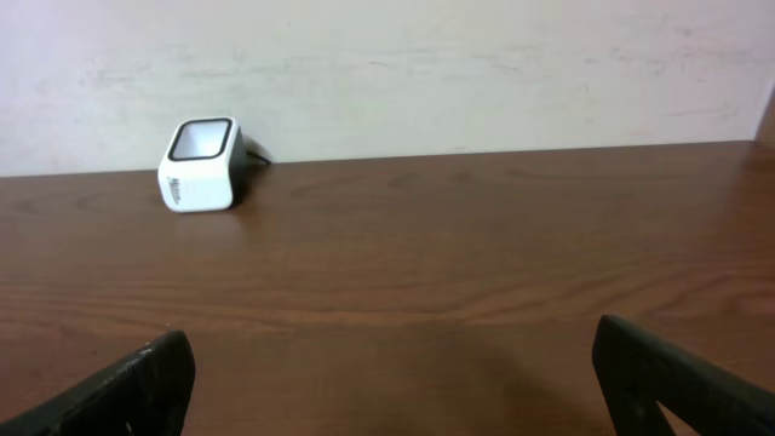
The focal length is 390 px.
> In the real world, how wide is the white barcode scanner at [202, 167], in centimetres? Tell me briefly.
The white barcode scanner at [202, 167] is roughly 11 cm across.
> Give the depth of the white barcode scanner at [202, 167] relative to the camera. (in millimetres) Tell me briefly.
Looking through the camera, the white barcode scanner at [202, 167] is about 472 mm away.
